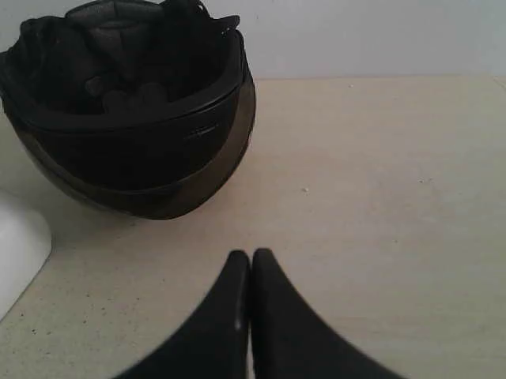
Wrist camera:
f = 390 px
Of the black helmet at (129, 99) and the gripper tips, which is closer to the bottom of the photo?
the gripper tips

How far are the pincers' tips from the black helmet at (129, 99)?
0.416 m

